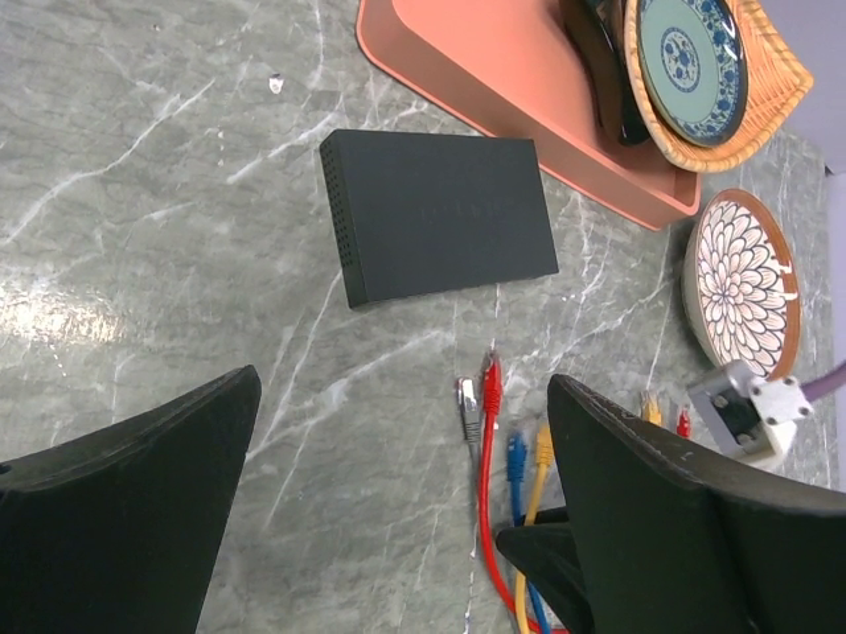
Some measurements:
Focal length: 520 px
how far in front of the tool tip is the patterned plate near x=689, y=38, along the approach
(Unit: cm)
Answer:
38cm
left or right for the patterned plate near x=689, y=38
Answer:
right
